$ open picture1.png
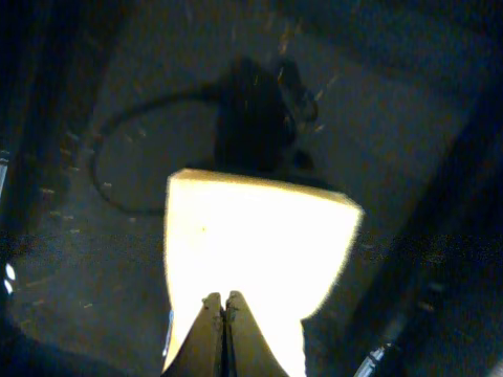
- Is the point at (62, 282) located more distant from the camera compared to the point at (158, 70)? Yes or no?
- Yes.
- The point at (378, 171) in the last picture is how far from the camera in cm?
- 13.1cm.
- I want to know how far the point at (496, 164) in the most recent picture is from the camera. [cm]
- 13.0cm.
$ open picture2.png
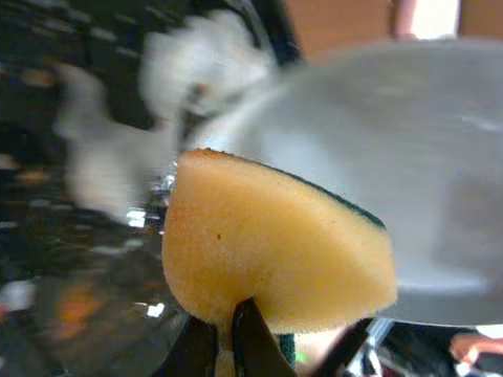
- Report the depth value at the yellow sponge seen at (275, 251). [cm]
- 7.6cm.
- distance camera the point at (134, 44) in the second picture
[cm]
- 18.7cm.
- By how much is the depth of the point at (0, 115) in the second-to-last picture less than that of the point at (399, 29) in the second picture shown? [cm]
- 32.9cm.
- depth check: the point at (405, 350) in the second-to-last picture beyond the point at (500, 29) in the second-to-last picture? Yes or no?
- Yes.
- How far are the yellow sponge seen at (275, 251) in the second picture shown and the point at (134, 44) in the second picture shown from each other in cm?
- 16.3cm.
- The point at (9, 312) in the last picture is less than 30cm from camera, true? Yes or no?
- Yes.
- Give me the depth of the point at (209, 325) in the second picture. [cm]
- 7.4cm.
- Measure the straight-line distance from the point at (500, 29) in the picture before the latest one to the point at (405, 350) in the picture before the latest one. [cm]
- 12.8cm.
